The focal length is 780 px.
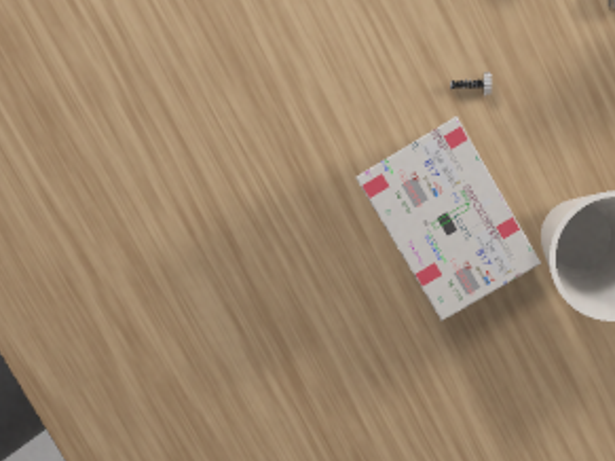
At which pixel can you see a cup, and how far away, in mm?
(611, 254), 471 mm

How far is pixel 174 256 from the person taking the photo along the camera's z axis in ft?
1.740

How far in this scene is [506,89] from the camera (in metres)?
0.487

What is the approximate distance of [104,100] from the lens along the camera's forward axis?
527mm

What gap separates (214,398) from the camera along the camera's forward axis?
53.6cm

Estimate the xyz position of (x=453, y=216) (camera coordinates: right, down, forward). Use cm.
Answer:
(7.7, -0.7, 40.3)

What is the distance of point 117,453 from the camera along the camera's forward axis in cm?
55.1

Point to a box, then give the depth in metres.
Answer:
(449, 218), 0.404 metres

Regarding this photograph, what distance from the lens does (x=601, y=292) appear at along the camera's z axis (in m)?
0.429

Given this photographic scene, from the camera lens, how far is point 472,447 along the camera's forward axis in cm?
51.3

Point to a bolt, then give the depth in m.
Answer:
(474, 83), 0.480 m

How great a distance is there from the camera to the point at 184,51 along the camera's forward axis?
0.516 metres
